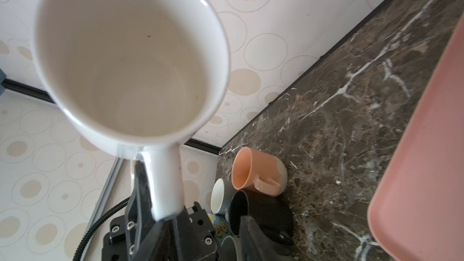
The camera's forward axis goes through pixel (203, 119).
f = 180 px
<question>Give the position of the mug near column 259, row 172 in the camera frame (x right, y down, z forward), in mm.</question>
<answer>107, 95, 363</answer>
